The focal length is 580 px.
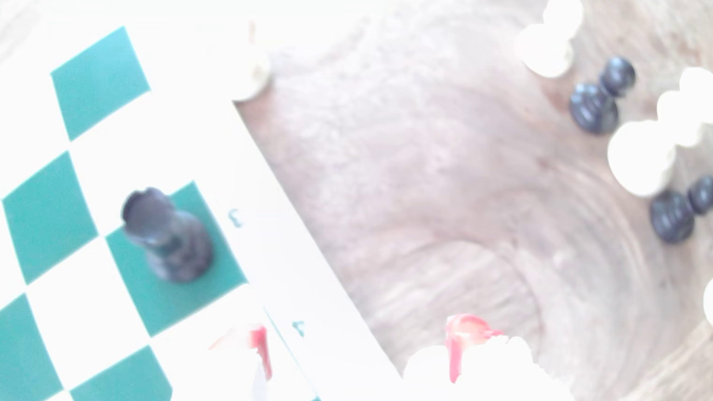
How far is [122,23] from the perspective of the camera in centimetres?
19.3

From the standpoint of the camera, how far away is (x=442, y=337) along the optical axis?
6.31 inches

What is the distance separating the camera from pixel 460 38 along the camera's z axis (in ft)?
0.633

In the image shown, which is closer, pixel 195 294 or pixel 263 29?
pixel 195 294

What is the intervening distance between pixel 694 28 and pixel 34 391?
0.297 m

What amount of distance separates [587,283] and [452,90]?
3.03 inches

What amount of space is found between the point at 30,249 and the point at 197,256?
0.224ft

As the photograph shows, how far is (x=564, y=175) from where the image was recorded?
177 mm

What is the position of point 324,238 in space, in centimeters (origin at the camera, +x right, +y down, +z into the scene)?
(-1.0, 1.1, 16.9)

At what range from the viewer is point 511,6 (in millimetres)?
199

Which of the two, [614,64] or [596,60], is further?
[596,60]

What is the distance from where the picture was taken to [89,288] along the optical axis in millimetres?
162

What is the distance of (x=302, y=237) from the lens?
16.8 cm

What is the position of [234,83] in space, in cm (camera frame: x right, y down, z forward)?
(-4.0, -3.8, 18.0)

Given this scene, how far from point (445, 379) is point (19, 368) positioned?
0.141 m

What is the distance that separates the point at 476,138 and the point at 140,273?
11.5 centimetres

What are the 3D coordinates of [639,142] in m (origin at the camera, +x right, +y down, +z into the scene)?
(0.091, -0.020, 0.167)

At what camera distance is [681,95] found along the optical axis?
0.137 metres

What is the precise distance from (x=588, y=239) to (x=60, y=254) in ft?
0.568

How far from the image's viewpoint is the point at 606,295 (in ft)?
0.540
